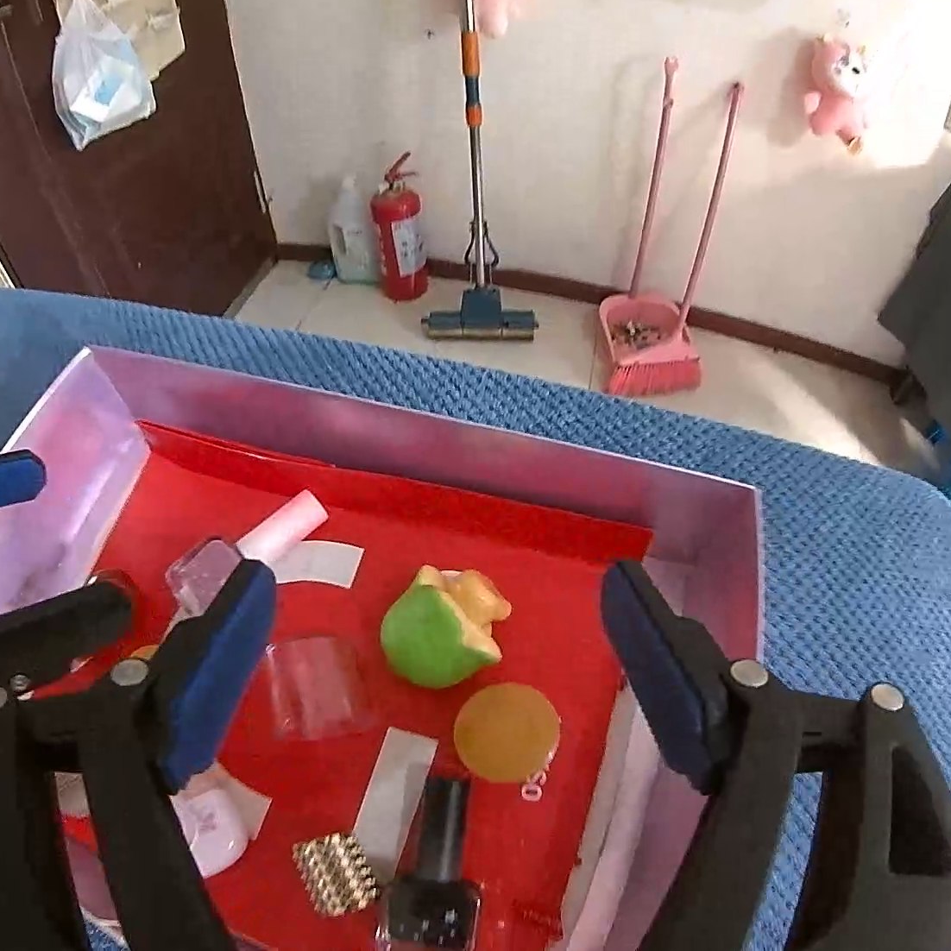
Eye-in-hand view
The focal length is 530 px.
What's the distance to the green toy at pixel 440,637 from the camera position? In inches, please. Round it. Leave out the unit.
7

Find the depth of the dark bottle at pixel 436,878. In inches, please. Round it. Leave out the unit.
5

Would a ruler show the green toy at pixel 440,637 as wider than 0.7 in?
Yes.

